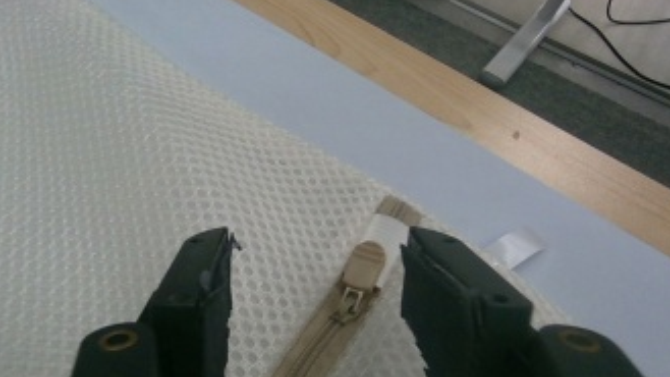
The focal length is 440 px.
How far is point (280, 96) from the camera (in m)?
0.181
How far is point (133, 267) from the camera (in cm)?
13.2
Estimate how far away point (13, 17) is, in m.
0.174
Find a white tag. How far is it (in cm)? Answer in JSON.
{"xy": [510, 247], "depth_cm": 15.5}
